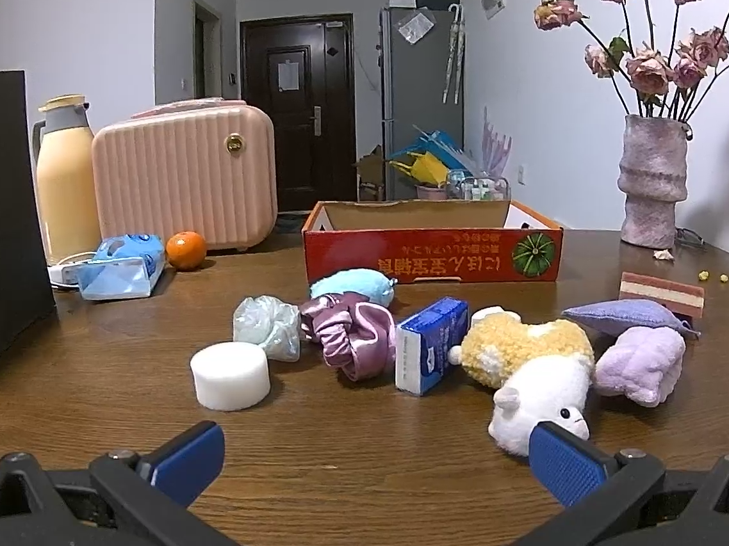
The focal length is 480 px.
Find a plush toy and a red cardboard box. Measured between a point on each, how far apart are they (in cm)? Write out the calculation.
Plush toy: pixel (499, 344), depth ≈ 34.0 cm
Red cardboard box: pixel (407, 239), depth ≈ 57.3 cm
Offset across the image ≈ 12.1 cm
Depth offset = 57.3 - 34.0 = 23.3 cm
Total distance = √(offset across the image² + depth offset²) = √(12.1² + 23.3²) = 26.3 cm
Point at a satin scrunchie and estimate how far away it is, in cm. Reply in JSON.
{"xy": [353, 329], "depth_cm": 38.6}
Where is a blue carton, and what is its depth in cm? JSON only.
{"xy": [425, 338], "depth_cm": 34.3}
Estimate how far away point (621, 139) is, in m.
1.201
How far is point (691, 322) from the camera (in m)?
0.468
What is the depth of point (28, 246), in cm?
48.6
